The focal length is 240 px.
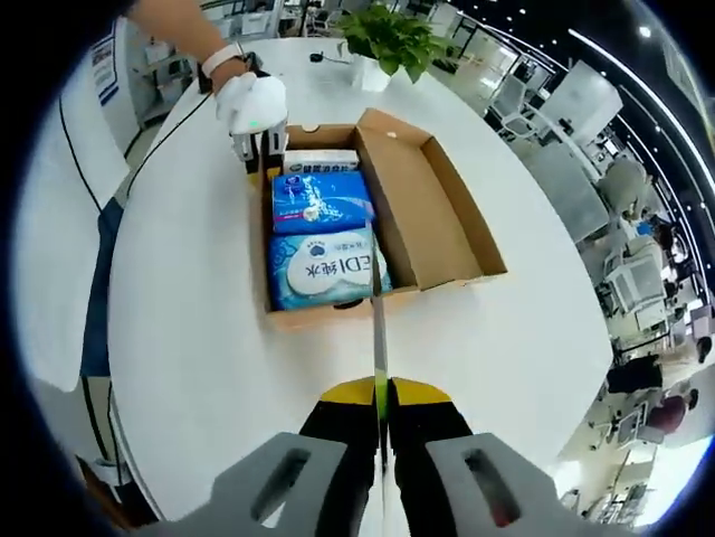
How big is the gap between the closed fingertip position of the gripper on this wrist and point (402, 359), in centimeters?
17.9

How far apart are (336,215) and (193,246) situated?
21.5cm

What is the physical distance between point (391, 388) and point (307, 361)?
191 millimetres

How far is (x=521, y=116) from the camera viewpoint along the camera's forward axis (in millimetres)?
1653

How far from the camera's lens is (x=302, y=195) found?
283 millimetres

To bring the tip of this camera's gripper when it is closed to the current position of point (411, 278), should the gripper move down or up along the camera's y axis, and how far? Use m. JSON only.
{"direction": "up", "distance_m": 0.050}

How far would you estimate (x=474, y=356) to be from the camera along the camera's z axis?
326 millimetres

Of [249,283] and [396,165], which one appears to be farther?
[396,165]

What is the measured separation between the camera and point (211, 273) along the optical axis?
25.7cm

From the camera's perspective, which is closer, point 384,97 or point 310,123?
point 310,123

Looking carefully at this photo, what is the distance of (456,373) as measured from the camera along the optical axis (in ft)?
1.01

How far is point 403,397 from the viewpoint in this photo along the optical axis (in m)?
0.09

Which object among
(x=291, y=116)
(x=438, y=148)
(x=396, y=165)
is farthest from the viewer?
(x=291, y=116)

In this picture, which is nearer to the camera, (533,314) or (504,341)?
(504,341)

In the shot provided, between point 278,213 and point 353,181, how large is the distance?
116mm

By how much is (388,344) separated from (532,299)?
0.34m

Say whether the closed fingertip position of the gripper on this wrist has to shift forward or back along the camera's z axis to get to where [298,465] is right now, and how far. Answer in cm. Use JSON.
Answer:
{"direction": "back", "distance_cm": 7.8}

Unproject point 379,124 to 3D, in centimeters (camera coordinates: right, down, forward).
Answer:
(0.7, -25.5, 34.9)

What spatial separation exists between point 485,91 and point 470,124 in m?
4.39

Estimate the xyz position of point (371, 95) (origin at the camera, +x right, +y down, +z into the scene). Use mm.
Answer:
(-12, -558, 591)

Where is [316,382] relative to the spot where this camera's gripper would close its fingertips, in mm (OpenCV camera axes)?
(-80, 73, 123)

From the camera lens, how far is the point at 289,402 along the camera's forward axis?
23.1 centimetres

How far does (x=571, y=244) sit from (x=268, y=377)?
890 mm

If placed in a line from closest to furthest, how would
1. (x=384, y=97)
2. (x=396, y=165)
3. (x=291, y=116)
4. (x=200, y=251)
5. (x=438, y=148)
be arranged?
(x=200, y=251) < (x=396, y=165) < (x=438, y=148) < (x=291, y=116) < (x=384, y=97)

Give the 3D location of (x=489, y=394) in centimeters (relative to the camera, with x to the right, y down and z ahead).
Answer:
(18.1, 19.2, 30.6)

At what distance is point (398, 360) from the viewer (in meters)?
0.29

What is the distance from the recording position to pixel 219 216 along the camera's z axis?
0.960ft
